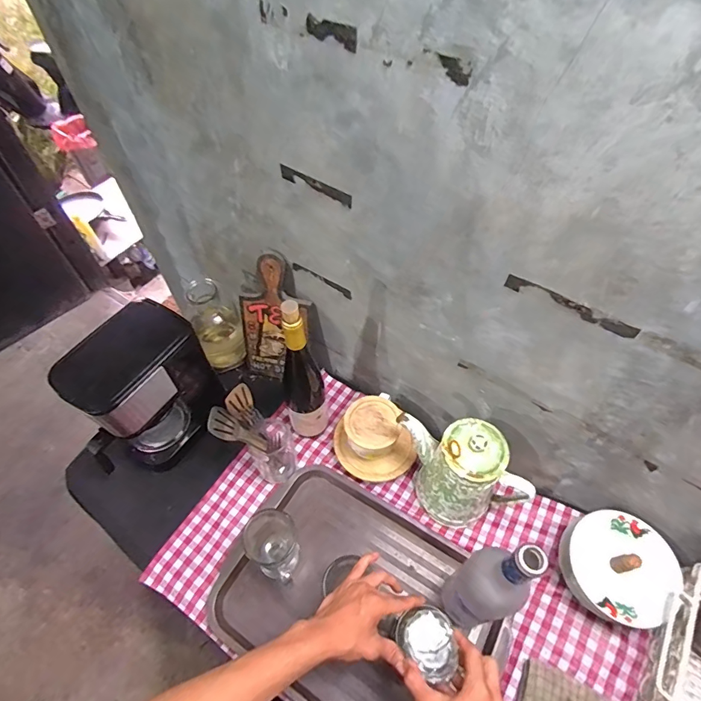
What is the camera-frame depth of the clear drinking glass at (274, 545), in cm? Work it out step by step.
Edges: (273, 508), (273, 579)
True size across the view: about 11.1 cm
Size in pixels = 579 - 508 = 71 px
Focal length: about 430 px
Distance from the camera = focal length * true size / size in pixels = 430 * 11.1 / 71 = 67.2 cm
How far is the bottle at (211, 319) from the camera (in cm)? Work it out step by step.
Edges: (198, 279), (236, 368)
True size across the view: about 20.0 cm
Size in pixels = sqrt((236 - 198)^2 + (368 - 279)^2) = 97 px
Distance from the camera = focal length * true size / size in pixels = 430 * 20.0 / 97 = 88.7 cm
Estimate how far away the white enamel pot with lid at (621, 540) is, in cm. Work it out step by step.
Edges: (559, 569), (681, 569)
True size across the view: about 17.7 cm
Size in pixels = 681 - 559 = 122 px
Distance from the camera = focal length * true size / size in pixels = 430 * 17.7 / 122 = 62.4 cm
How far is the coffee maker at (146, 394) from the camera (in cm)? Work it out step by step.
Edges: (90, 333), (203, 427)
True size across the view: about 25.1 cm
Size in pixels = sqrt((203 - 90)^2 + (427 - 333)^2) = 147 px
Distance from the camera = focal length * true size / size in pixels = 430 * 25.1 / 147 = 73.4 cm
